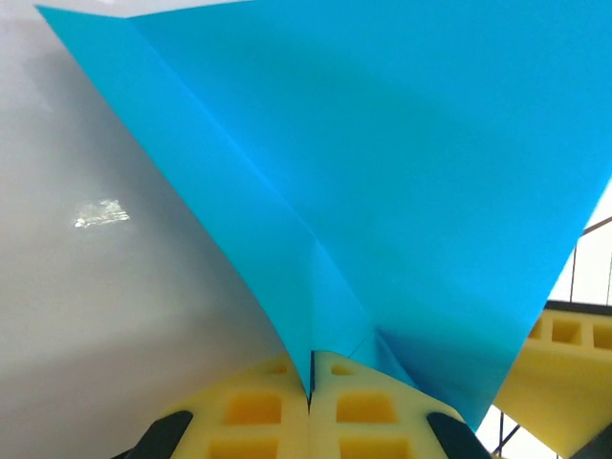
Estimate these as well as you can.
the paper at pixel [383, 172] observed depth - 7.8 cm
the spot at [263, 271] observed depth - 8.5 cm
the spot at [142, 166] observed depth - 7.2 cm
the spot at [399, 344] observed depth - 11.3 cm
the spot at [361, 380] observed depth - 7.5 cm
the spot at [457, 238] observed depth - 7.9 cm
